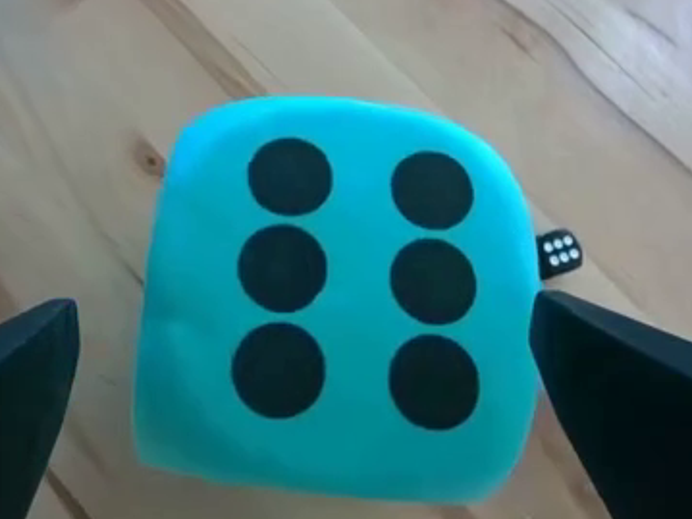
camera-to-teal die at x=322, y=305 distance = 12 cm
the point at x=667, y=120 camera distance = 25 cm
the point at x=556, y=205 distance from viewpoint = 23 cm
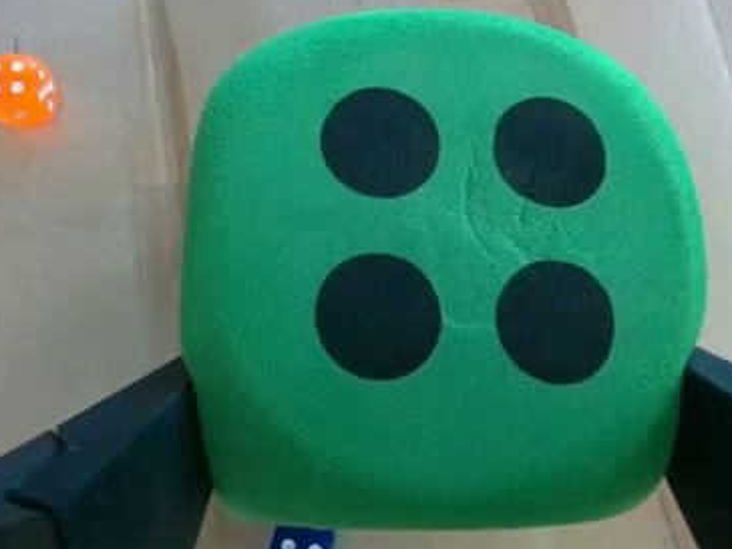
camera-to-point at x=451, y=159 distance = 9 cm
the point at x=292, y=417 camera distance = 9 cm
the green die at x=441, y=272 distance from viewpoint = 9 cm
